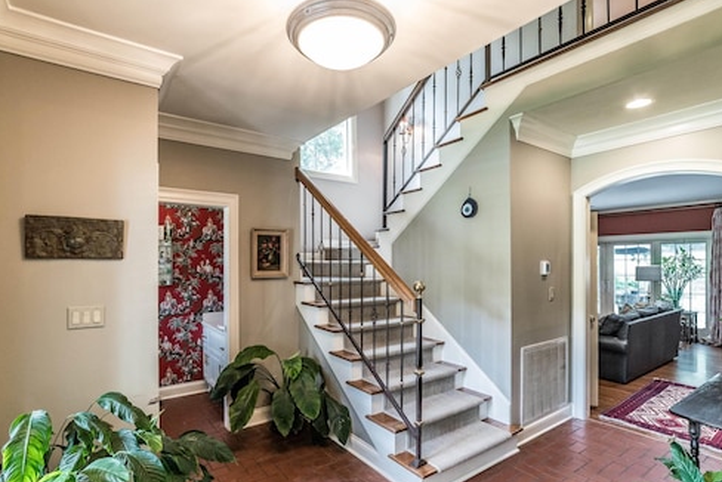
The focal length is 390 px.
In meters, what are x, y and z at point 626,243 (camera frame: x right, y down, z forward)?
(5.74, 0.08, 8.61)

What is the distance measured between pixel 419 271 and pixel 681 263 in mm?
6982

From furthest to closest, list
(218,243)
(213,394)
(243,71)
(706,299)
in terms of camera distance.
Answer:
(706,299)
(218,243)
(213,394)
(243,71)

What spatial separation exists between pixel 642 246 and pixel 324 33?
933 cm

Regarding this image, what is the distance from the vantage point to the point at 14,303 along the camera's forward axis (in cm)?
179

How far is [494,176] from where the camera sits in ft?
10.7

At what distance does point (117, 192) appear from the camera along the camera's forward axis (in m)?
2.06

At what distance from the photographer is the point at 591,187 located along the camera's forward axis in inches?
146

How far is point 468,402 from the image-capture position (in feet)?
9.93

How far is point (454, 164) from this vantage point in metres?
3.55

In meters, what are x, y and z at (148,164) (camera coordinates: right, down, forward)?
(-1.19, -0.42, 2.16)

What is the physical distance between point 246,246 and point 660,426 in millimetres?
3992

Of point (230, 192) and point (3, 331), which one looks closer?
point (3, 331)

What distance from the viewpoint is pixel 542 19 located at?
11.4ft

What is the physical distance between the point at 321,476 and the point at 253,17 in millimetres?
2749

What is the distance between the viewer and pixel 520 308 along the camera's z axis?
3.19m

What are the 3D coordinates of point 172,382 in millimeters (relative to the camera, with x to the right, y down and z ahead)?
(-2200, 1652, 4359)

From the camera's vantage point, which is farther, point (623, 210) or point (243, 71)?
point (623, 210)

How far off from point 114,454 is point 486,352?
8.95ft

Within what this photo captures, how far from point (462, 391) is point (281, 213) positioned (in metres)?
2.26

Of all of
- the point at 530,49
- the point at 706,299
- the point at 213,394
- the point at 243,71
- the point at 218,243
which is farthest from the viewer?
the point at 706,299

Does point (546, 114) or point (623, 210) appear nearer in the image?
point (546, 114)

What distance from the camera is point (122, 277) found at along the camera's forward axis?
2.07 metres
